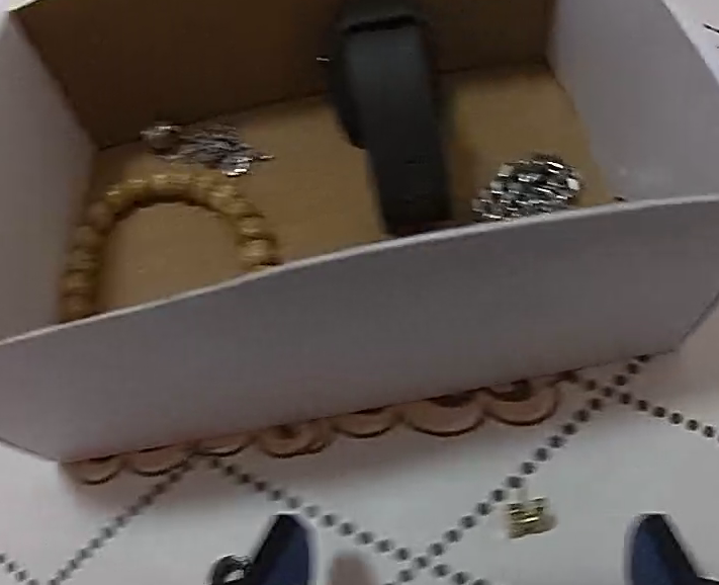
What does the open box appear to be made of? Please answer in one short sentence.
It appears to be made of cardboard.
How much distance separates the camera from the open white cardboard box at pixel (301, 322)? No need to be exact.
About 11 centimeters.
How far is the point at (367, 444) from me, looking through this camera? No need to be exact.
About 15 centimeters.
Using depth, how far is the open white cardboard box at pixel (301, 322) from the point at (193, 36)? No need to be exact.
About 12 centimeters.
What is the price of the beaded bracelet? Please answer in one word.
Unknown
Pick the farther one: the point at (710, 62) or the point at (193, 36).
The point at (193, 36).
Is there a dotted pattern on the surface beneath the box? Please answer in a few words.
Yes, there is.
